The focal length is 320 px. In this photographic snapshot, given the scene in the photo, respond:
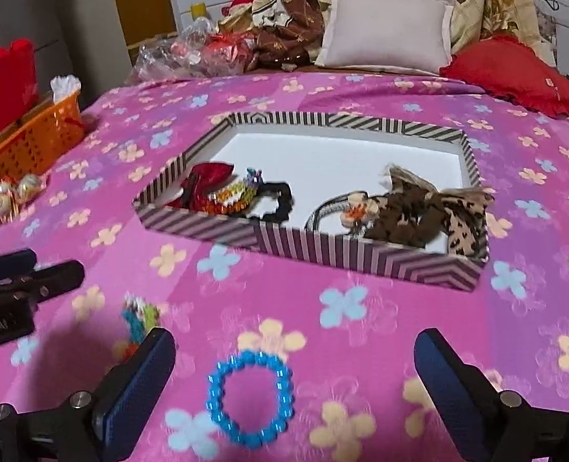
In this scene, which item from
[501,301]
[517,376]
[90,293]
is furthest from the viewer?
[90,293]

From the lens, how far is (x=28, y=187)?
0.428 m

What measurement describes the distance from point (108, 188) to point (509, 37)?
1.136 meters

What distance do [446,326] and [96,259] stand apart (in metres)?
0.338

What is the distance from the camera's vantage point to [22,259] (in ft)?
0.590

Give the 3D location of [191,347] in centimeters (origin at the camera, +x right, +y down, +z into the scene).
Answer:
(-6.8, 8.4, 21.5)

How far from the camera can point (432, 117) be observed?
466 mm

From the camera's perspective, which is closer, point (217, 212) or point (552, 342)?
point (552, 342)

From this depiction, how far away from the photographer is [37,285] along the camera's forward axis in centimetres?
13.1

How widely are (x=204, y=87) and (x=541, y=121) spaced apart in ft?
2.575

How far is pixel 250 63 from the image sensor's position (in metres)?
0.932

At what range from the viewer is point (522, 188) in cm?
30.4

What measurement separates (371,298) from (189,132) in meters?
0.412

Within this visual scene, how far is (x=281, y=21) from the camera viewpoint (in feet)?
2.900

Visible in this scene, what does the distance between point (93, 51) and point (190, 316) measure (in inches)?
73.13

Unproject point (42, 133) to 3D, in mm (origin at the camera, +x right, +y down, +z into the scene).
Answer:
(-520, -216, 517)

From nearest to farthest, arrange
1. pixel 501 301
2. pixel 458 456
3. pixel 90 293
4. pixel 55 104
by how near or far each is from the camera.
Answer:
pixel 458 456 < pixel 501 301 < pixel 90 293 < pixel 55 104

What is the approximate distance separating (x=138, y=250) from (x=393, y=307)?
0.808 ft

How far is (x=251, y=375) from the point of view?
194 millimetres

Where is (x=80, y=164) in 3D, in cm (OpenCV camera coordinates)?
(-36.6, -12.3, 48.0)

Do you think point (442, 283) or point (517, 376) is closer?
point (517, 376)

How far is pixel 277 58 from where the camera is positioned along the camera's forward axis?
2.933 ft

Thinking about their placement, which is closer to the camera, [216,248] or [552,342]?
[552,342]
